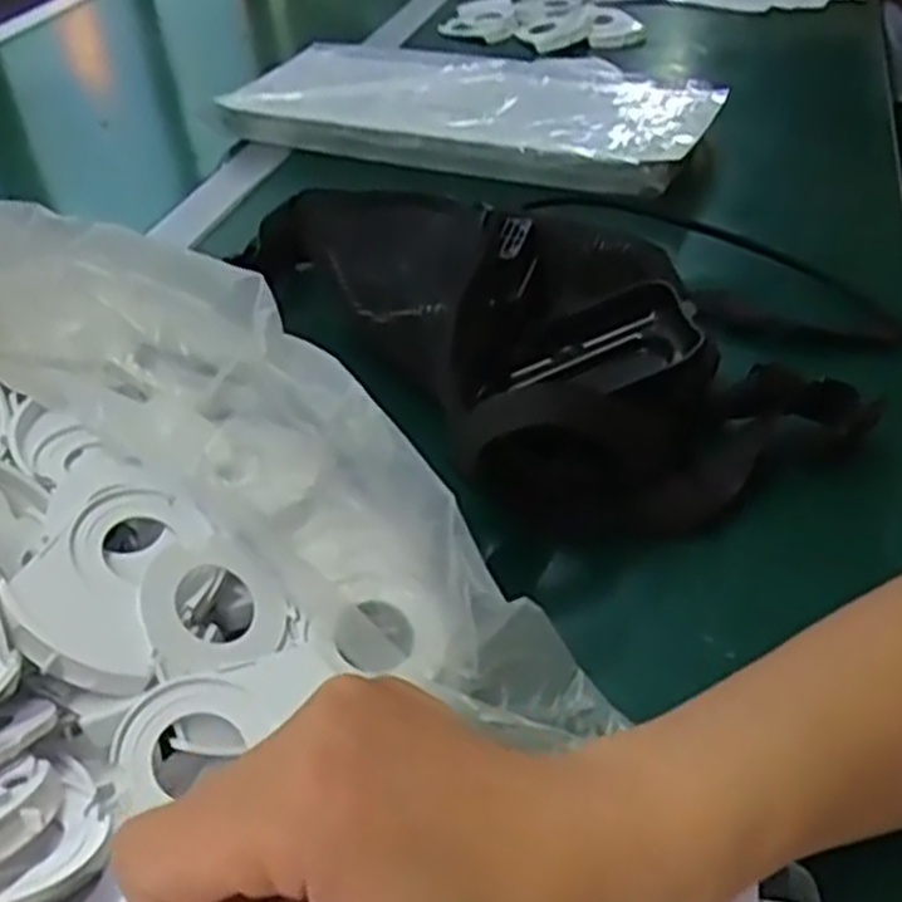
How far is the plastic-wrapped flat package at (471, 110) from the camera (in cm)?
79.7
